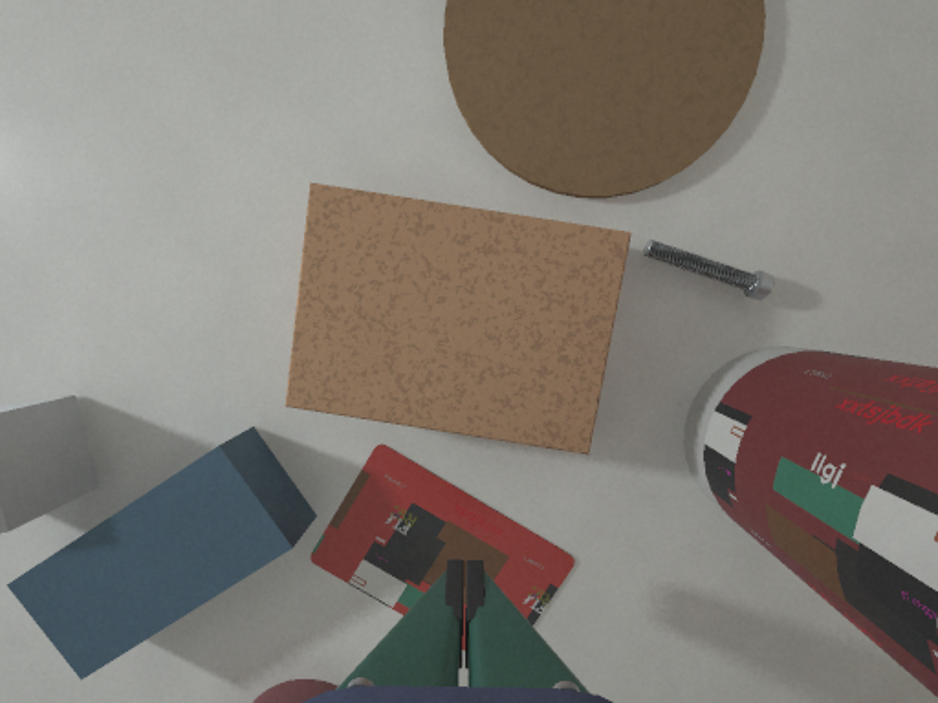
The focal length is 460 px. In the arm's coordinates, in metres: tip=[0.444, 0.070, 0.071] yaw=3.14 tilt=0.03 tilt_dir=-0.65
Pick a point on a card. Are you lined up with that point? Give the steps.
Card: at (425, 529)
Spot straight below the gripper: (467, 529)
Gap right in the image ≈ -0.016 m
Gap up in the image ≈ 0.000 m
Image right, in the arm's axes = (cos(yaw), sin(yaw)) = (cos(3.14), sin(3.14)) = (-1.000, 0.002)
Image up, in the arm's axes = (-sin(yaw), cos(yaw)) = (-0.002, -1.000)
Move = gap right · image right + gap up · image up = -0.016 · (-1.000, 0.002) + 0.000 · (-0.002, -1.000) = (0.016, 0.000) m
New position = tip + move = (0.444, 0.070) + (0.016, 0.000) = (0.460, 0.070) m
Length of the move = √(0.016² + 0.000²) = 0.016 m
Lined up (within 0.02 m)? 0.016 < 0.02, so yes
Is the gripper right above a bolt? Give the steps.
Bolt: at (713, 270)
Spot straight below the gripper: (467, 529)
Gap right in the image ≈ 0.080 m
Gap up in the image ≈ 0.096 m
Image right, in the arm's axes = (cos(yaw), sin(yaw)) = (cos(3.14), sin(3.14)) = (-1.000, 0.002)
Image up, in the arm's axes = (-sin(yaw), cos(yaw)) = (-0.002, -1.000)
Move = gap right · image right + gap up · image up = 0.080 · (-1.000, 0.002) + 0.096 · (-0.002, -1.000) = (-0.080, -0.096) m
New position = tip + move = (0.444, 0.070) + (-0.080, -0.096) = (0.364, -0.026) m
Length of the move = √((-0.080)² + (-0.096)²) = 0.125 m
Lined up (within 0.02 m)? 0.125 ≥ 0.02, so no
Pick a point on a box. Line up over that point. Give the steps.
Box: at (453, 317)
Spot straight below the gripper: (467, 529)
Gap right in the image ≈ -0.005 m
Gap up in the image ≈ 0.079 m
Image right, in the arm's axes = (cos(yaw), sin(yaw)) = (cos(3.14), sin(3.14)) = (-1.000, 0.002)
Image up, in the arm's axes = (-sin(yaw), cos(yaw)) = (-0.002, -1.000)
Move = gap right · image right + gap up · image up = -0.005 · (-1.000, 0.002) + 0.079 · (-0.002, -1.000) = (0.005, -0.079) m
New position = tip + move = (0.444, 0.070) + (0.005, -0.079) = (0.449, -0.009) m
Length of the move = √(0.005² + (-0.079)²) = 0.079 m
Lined up already (within 0.02 m)? 0.079 ≥ 0.02, so no
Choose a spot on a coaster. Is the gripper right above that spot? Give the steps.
Coaster: at (601, 85)
Spot straight below the gripper: (467, 529)
Gap right in the image ≈ 0.041 m
Gap up in the image ≈ 0.154 m
Image right, in the arm's axes = (cos(yaw), sin(yaw)) = (cos(3.14), sin(3.14)) = (-1.000, 0.002)
Image up, in the arm's axes = (-sin(yaw), cos(yaw)) = (-0.002, -1.000)
Move = gap right · image right + gap up · image up = 0.041 · (-1.000, 0.002) + 0.154 · (-0.002, -1.000) = (-0.041, -0.154) m
New position = tip + move = (0.444, 0.070) + (-0.041, -0.154) = (0.403, -0.084) m
Length of the move = √((-0.041)² + (-0.154)²) = 0.159 m
Lined up (within 0.02 m)? 0.159 ≥ 0.02, so no
